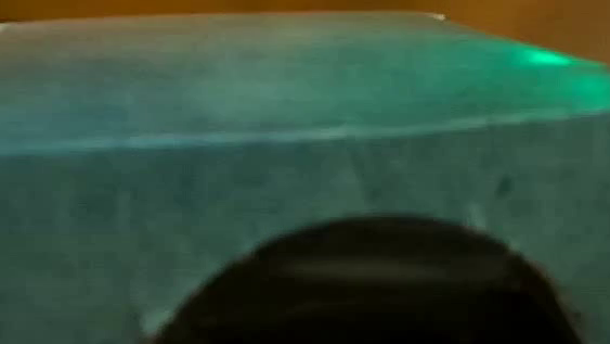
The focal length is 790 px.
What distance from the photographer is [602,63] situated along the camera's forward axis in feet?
1.109

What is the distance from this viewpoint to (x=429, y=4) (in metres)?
0.319

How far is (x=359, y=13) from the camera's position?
1.012 ft

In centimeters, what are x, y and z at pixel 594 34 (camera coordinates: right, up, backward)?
(12.7, 6.1, -33.7)

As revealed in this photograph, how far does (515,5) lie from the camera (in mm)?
328

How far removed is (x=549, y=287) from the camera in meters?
0.095

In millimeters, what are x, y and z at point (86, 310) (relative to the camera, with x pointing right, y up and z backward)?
(-23, -15, -89)

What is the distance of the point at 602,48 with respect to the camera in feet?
1.110

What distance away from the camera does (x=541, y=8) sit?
13.06 inches

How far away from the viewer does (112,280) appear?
0.288 ft
